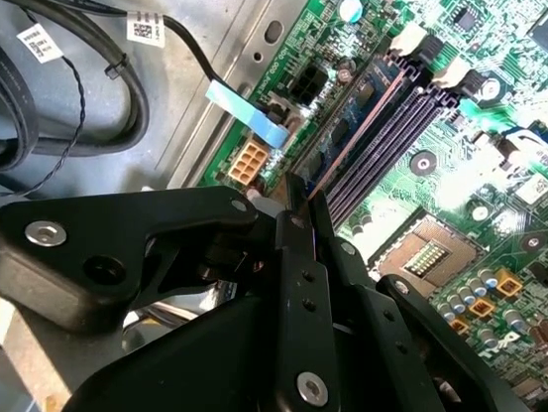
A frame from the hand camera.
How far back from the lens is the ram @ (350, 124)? 6 inches
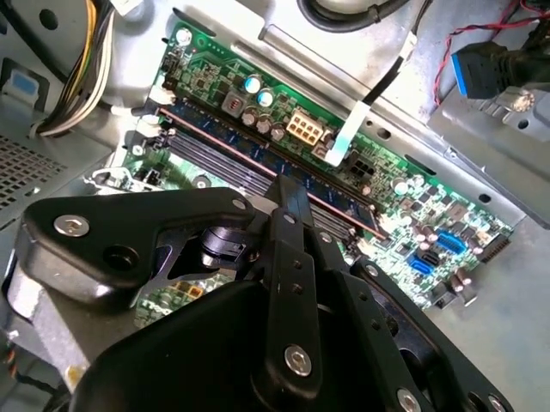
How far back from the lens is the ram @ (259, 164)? 7 inches
